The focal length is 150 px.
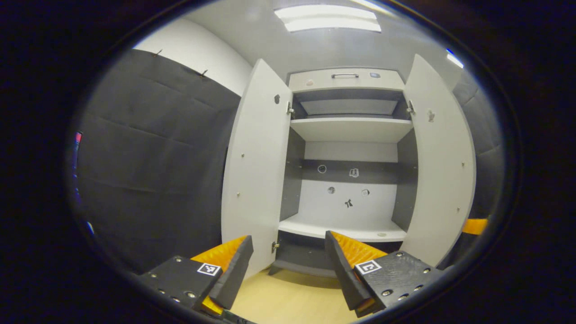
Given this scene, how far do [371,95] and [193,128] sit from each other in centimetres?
133.1

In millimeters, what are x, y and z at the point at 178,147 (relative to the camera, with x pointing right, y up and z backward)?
(-885, 149, -921)

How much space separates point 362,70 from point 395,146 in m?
0.472

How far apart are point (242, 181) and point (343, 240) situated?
0.284 meters

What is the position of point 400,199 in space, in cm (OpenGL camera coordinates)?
(51.7, -18.5, -48.8)

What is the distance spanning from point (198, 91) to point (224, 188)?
1375mm

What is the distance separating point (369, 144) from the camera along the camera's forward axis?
26.83 inches

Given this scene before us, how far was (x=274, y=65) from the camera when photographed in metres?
1.850

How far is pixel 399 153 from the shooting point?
567mm

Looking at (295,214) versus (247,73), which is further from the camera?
(247,73)

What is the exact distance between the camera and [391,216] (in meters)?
0.556

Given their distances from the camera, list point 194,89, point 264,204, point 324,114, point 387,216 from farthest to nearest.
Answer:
point 194,89 > point 324,114 > point 387,216 > point 264,204

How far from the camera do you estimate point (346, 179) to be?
703 mm

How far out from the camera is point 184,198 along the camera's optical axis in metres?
0.919

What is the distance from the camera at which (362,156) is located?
68.7 cm

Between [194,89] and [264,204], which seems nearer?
[264,204]

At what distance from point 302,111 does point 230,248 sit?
772 millimetres

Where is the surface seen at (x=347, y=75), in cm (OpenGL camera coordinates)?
(26.7, 44.2, -48.6)

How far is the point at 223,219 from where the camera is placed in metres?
0.291

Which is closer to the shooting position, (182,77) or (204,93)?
(182,77)

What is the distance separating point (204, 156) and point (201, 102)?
61.6 centimetres

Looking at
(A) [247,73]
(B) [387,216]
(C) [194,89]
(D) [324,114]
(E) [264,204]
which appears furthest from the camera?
(A) [247,73]

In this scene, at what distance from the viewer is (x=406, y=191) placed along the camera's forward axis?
0.441m
